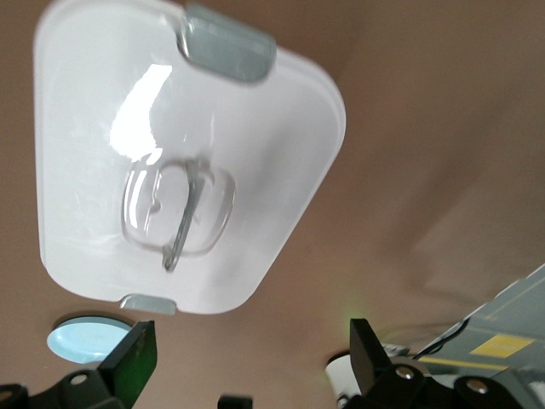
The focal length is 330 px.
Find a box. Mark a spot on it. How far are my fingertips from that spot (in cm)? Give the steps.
Where the fingertips would meet: pixel (252, 325), depth ≈ 16.4 cm
Box: pixel (255, 111), depth ≈ 25.6 cm
Forward = object depth - fingertip depth = 25.6 - 16.4 = 9.2 cm
Right of the fingertips ≈ -0.4 cm
Down from the fingertips ≈ -13.3 cm
Distance = sqrt(forward^2 + right^2 + down^2) = sqrt(9.2^2 + (-0.4)^2 + (-13.3)^2) = 16.2 cm
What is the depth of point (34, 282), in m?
0.581
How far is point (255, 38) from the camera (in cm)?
22.8
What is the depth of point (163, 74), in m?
0.231
